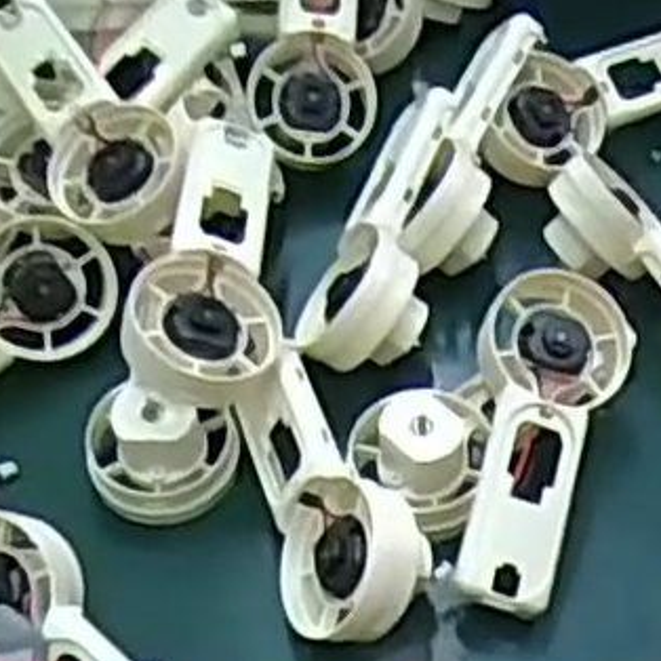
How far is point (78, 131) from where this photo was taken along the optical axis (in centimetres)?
40.5

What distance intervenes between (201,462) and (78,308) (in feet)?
0.213

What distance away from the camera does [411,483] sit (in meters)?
0.341

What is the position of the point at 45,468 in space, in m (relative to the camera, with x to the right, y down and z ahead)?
(-0.079, 0.039, 0.378)

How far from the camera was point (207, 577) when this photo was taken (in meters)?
0.357

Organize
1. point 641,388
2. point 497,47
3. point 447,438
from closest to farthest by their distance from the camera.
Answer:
point 447,438, point 641,388, point 497,47

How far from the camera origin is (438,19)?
1.564 feet

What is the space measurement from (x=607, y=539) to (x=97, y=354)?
15.5 cm

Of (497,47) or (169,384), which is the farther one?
(497,47)

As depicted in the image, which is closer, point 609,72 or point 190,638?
point 190,638

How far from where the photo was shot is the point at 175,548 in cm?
36.1

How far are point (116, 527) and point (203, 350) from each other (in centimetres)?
5.5

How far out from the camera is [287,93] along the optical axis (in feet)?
1.410

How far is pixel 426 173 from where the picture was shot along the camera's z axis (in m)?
0.393

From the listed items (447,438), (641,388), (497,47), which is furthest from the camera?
(497,47)

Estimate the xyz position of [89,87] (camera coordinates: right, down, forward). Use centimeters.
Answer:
(-6.9, -7.0, 40.6)

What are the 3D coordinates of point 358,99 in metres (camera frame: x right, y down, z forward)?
(0.010, -0.075, 0.445)

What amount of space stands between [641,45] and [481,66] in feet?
0.181

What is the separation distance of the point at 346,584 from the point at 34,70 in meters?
0.196

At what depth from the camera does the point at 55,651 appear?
12.15 inches

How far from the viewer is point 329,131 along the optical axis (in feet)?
1.416

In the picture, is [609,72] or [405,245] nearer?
[405,245]
